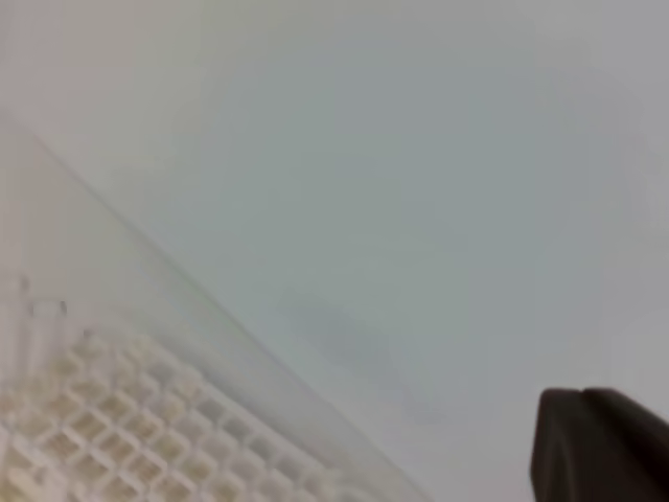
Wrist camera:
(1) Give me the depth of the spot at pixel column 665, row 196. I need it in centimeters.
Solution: 26.8 cm, roughly.
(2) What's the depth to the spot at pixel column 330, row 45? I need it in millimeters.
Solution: It's about 355 mm away.
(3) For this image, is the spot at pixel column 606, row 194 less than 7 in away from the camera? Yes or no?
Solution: No
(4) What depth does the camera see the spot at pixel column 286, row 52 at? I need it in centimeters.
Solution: 37.7 cm or so.
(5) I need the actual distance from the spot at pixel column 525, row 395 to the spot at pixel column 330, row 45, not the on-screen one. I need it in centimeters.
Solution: Looks like 21.7 cm.
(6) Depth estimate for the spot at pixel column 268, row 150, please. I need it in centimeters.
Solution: Its depth is about 40.5 cm.
